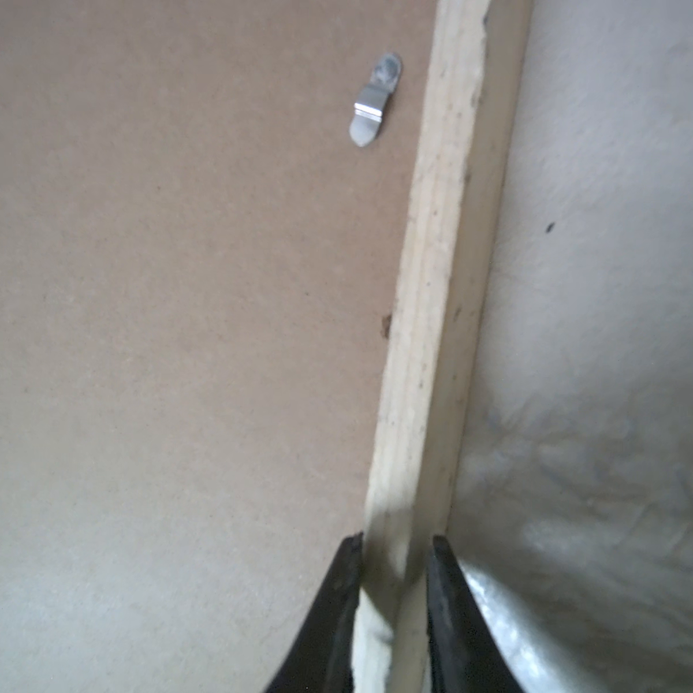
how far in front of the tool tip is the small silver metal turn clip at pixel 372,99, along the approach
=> 2.5 in.
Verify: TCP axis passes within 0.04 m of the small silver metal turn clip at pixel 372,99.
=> No.
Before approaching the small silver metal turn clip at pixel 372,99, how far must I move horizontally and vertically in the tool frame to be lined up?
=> 0.2 in to the left, 3.7 in up.
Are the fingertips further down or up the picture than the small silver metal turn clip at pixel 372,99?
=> Down.
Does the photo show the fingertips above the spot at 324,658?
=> Yes.
